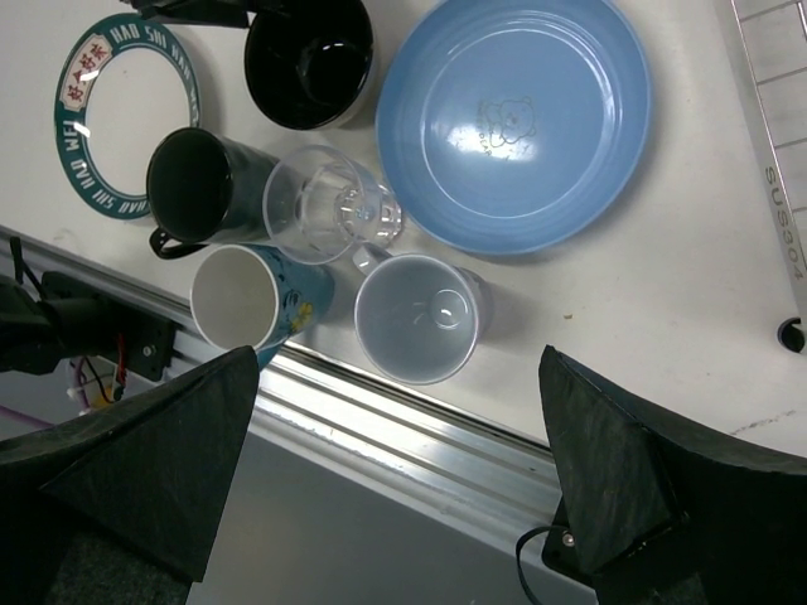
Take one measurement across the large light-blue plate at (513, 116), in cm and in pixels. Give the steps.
Actual size ≈ 19.8 cm
Opposite edges: (376, 127), (648, 127)
Apparent size = 648 − 376 = 272 px
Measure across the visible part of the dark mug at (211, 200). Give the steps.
Actual size ≈ 8.4 cm
Opposite edges: (211, 134), (211, 242)
Apparent size = 242 − 134 = 108 px
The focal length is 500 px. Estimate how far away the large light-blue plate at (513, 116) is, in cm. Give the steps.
Depth = focal length × actual size ÷ apparent size = 500 × 19.8 ÷ 272 = 36.4 cm
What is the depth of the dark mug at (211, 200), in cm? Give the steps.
Depth = focal length × actual size ÷ apparent size = 500 × 8.4 ÷ 108 = 38.9 cm
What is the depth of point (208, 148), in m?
0.402
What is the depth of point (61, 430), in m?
0.085
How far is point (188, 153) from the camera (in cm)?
40.4
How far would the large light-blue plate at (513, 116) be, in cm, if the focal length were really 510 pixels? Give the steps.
Depth = focal length × actual size ÷ apparent size = 510 × 19.8 ÷ 272 = 37.1 cm
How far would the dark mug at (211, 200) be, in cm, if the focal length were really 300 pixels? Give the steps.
Depth = focal length × actual size ÷ apparent size = 300 × 8.4 ÷ 108 = 23.3 cm
